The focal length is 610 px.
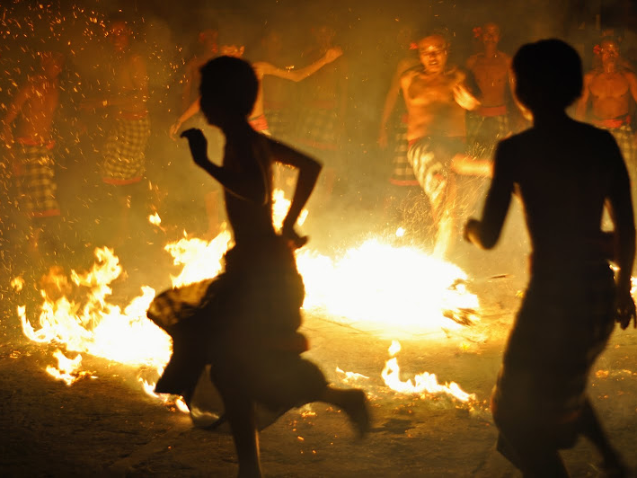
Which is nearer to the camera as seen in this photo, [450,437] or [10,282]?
[450,437]

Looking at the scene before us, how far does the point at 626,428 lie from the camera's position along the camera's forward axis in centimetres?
325

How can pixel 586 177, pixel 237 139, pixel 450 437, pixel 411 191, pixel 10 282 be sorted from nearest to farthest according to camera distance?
pixel 586 177 < pixel 237 139 < pixel 450 437 < pixel 10 282 < pixel 411 191

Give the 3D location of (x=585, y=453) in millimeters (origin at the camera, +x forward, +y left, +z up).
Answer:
(2981, -1297, -1041)

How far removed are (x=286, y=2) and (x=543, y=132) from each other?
26.3ft

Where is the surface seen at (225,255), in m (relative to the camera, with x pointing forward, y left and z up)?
(2.75, 0.42, -0.07)

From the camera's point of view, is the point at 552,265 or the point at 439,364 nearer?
the point at 552,265

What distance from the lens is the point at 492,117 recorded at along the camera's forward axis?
25.5 ft

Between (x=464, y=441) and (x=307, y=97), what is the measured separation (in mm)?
6067

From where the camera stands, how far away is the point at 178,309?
9.04 feet

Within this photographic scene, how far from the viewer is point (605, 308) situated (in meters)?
2.24

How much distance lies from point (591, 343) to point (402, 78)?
5407 millimetres

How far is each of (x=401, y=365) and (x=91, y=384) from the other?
2109mm

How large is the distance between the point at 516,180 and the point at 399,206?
20.9 ft

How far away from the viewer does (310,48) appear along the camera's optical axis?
29.8 ft

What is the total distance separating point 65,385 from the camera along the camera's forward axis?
158 inches

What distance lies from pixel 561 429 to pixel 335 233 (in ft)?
19.2

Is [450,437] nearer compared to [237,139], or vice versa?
[237,139]

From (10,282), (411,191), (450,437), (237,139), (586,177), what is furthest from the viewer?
(411,191)

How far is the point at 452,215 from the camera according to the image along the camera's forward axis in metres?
6.75

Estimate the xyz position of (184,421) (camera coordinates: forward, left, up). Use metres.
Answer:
(3.47, 0.76, -1.04)

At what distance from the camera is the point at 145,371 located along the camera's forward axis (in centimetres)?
419

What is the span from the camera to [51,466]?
2.98 meters
